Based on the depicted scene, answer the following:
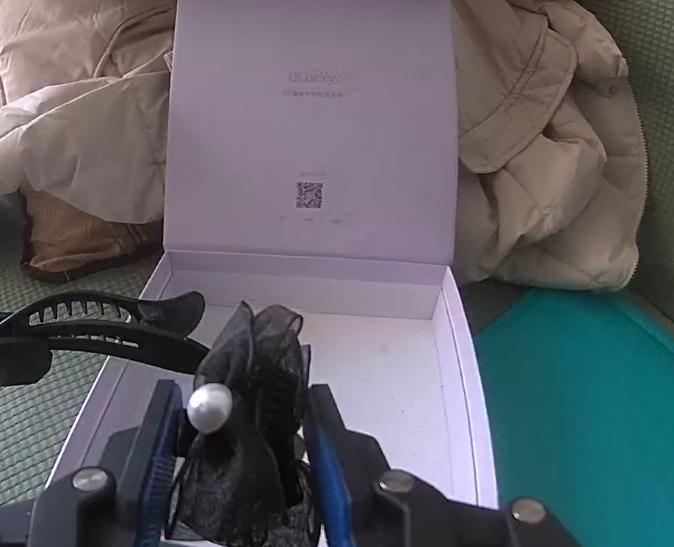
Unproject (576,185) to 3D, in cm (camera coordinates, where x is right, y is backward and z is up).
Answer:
(21.8, -35.8, 7.5)

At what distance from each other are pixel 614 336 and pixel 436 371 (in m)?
0.197

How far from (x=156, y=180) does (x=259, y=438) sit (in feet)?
0.978

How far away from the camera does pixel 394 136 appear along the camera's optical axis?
1.070ft

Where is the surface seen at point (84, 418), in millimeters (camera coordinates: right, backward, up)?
(-135, -210, -82)

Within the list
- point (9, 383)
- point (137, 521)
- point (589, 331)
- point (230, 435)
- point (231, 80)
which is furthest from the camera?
point (589, 331)

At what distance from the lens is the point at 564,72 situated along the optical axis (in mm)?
370

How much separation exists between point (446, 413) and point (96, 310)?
0.237m

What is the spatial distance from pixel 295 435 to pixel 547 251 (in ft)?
1.207

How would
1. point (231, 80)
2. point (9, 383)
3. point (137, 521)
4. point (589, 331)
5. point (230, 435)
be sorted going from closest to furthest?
point (137, 521)
point (230, 435)
point (9, 383)
point (231, 80)
point (589, 331)

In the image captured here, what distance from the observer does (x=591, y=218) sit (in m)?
0.388

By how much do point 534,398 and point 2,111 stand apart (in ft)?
1.599

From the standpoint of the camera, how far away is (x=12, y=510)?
0.060m

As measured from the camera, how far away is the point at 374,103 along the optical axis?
0.323 m

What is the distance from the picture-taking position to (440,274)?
34.4cm

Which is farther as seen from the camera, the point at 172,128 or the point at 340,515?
the point at 172,128

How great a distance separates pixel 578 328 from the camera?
0.373 m

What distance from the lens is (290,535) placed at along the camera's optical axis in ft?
0.271

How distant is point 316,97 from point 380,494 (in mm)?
301

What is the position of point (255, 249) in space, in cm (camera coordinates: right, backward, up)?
(-6.1, -33.6, 1.8)

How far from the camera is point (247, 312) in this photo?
4.47 inches

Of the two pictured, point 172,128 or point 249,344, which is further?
point 172,128

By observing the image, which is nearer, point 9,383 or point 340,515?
point 340,515
